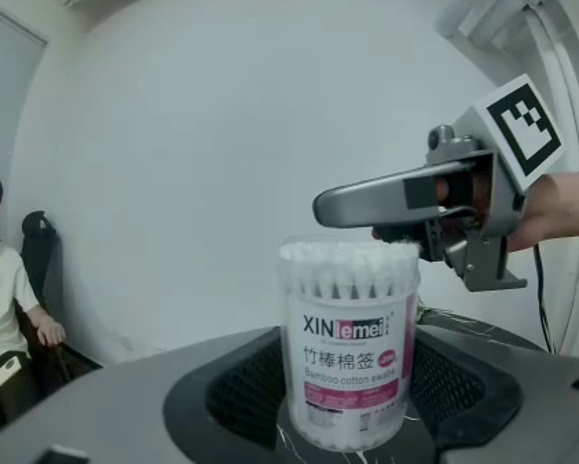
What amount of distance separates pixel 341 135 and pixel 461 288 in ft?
2.694

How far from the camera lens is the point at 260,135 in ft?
2.633

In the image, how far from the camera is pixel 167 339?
3.181 feet

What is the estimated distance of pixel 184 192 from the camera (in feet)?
2.902

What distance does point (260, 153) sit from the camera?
807mm

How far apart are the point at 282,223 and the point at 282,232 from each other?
0.031 meters

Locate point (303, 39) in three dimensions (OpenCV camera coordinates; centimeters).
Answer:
(1.0, -86.6, 74.6)

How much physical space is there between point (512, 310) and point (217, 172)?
1527 millimetres

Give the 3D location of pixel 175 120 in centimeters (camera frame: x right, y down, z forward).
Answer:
(-54.7, -49.7, 88.2)

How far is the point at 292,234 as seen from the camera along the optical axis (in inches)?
31.55

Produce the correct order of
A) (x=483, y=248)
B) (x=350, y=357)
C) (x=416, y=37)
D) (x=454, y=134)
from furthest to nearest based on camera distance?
(x=416, y=37)
(x=454, y=134)
(x=483, y=248)
(x=350, y=357)

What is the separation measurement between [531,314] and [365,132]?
129.9cm

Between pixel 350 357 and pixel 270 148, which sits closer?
pixel 350 357

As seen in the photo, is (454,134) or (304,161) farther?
(304,161)

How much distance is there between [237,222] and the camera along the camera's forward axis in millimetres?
842

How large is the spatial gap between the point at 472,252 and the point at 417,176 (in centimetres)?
7.6

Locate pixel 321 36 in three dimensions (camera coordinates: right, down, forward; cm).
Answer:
(8.9, -88.3, 72.9)

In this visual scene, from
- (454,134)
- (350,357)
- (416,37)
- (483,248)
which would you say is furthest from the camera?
(416,37)

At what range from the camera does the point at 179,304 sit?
0.931m

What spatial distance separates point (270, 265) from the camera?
0.827 m

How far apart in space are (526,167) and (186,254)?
3.367ft

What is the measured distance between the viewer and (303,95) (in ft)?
2.491

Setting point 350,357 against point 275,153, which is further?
point 275,153
